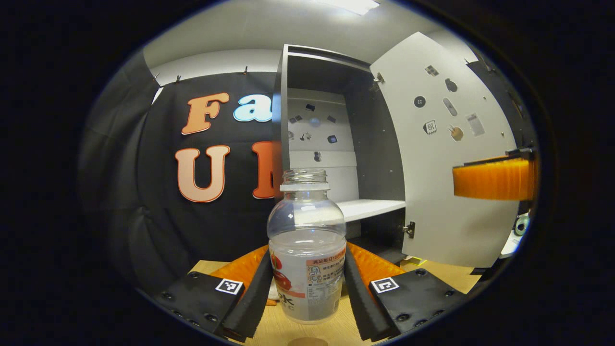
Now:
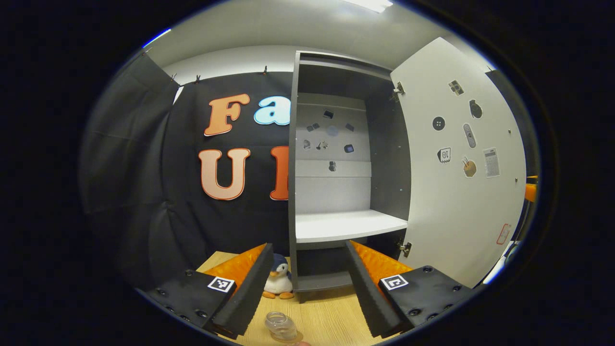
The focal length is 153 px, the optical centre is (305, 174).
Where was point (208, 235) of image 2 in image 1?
[189, 243]
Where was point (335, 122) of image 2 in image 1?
[316, 114]
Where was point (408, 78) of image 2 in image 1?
[387, 69]
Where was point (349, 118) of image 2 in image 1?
[330, 111]
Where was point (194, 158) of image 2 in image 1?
[170, 159]
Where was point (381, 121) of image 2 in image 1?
[362, 111]
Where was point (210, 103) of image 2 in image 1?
[189, 102]
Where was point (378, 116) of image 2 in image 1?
[359, 107]
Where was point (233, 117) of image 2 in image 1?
[212, 115]
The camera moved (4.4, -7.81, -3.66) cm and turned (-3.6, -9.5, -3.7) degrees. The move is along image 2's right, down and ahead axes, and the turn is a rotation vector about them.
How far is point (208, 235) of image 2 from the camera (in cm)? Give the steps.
Same point in image 1: (189, 243)
Lens distortion: too large to triangulate
Estimated depth ≈ 74.4 cm
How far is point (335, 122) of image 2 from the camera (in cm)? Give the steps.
Same point in image 1: (316, 114)
Lens distortion: too large to triangulate
Estimated depth ≈ 68.1 cm
